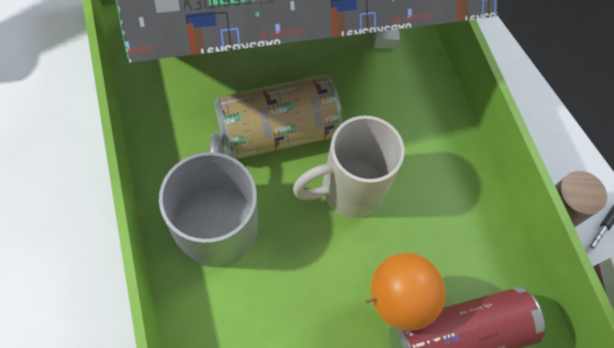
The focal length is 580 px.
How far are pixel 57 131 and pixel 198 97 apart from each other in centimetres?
15.4

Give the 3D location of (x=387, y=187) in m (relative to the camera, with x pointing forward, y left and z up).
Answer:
(0.549, -0.077, -0.013)

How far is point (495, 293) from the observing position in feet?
1.773

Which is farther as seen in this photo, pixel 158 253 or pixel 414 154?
pixel 414 154

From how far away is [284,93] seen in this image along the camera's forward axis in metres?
0.579

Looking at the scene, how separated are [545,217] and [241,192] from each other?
30.0 centimetres

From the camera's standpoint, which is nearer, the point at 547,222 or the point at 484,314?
the point at 484,314

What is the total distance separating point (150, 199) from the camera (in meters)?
0.595

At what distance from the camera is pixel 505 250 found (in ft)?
1.955

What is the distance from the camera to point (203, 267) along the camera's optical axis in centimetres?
57.0

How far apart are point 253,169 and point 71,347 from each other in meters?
0.244

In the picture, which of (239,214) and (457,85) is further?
(457,85)

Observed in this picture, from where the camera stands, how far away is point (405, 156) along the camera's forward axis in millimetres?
632

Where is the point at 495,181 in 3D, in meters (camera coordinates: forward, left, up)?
(0.627, -0.204, -0.008)

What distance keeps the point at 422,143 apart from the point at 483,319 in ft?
0.683

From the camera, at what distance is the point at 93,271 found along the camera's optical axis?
0.565 metres

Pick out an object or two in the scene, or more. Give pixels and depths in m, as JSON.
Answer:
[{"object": "mug", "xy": [211, 206], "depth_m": 0.592}, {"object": "plug", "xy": [604, 228], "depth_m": 0.606}, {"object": "can", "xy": [278, 116], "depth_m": 0.572}]

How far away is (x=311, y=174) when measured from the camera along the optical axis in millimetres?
528
